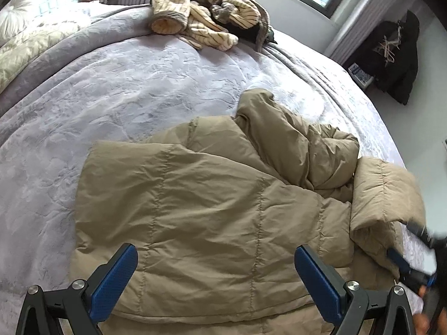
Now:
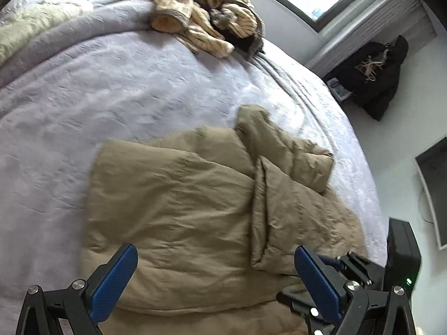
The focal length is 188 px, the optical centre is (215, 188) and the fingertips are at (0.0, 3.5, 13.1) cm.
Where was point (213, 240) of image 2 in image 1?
[199, 242]
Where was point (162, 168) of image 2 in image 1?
[142, 164]
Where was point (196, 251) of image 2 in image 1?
[178, 254]
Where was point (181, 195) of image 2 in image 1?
[161, 192]
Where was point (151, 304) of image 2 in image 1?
[129, 308]
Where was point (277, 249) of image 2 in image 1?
[283, 251]
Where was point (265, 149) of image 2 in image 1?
[270, 133]
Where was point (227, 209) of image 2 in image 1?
[218, 205]
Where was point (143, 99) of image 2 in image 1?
[140, 99]
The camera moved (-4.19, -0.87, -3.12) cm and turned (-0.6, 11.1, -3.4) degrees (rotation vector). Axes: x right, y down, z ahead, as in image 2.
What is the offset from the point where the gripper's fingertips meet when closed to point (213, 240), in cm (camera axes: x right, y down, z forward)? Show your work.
In image 1: (199, 242)
Lens distortion: small
Corrected for the turn = (199, 242) rotated by (0.6, -11.1, 3.4) degrees = (158, 240)
Shift in x = 158 - 213 = -55 px
Pixels from centre = 158 - 215 = -57 px
Depth = (focal length · move right - pixels from centre · move ahead) / shift = (188 · (-4.19) - (-57) · (-3.12)) / (-55) = (-787.72 - 177.84) / (-55) = -965.56 / (-55) = 17.6 cm
Right of the camera = (x - centre x) · depth / focal length = (213 - 215) · 17.6 / 188 = -0.2 cm
Down from the camera = (y - centre y) · depth / focal length = (240 - 188) · 17.6 / 188 = 4.9 cm
From the fingertips = (right, down, depth) - fingertips = (-0.2, 4.9, 17.6) - (0.0, 3.5, 13.1) = (-0.2, 1.4, 4.5) cm
Would closing now pinch that exact spot? no
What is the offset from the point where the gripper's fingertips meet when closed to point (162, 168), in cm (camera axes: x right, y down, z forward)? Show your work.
In image 1: (142, 164)
Lens distortion: small
Corrected for the turn = (142, 164) rotated by (0.6, -11.1, 3.4) degrees = (98, 154)
Shift in x = 98 - 162 = -64 px
Pixels from centre = 98 - 215 = -117 px
Depth = (focal length · move right - pixels from centre · move ahead) / shift = (188 · (-4.19) - (-117) · (-3.12)) / (-64) = (-787.72 - 365.04) / (-64) = -1152.76 / (-64) = 18.0 cm
Right of the camera ≈ -5.2 cm
Down from the camera ≈ -2.0 cm
From the fingertips = (right, down, depth) - fingertips = (-5.2, -2.0, 18.0) - (0.0, 3.5, 13.1) = (-5.2, -5.5, 4.9) cm
Would closing now pinch that exact spot? no
